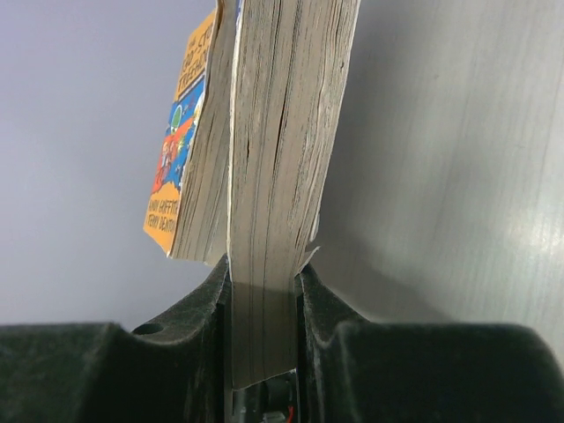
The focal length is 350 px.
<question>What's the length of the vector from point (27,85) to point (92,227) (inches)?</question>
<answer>10.6 in.</answer>
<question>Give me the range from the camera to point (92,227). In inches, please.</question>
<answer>26.6 in.</answer>
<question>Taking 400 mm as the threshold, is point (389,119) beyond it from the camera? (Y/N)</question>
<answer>N.</answer>
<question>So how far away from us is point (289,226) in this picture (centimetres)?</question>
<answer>11.9 cm.</answer>
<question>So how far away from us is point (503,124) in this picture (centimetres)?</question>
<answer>12.7 cm.</answer>
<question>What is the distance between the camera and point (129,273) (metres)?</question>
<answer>0.746 m.</answer>
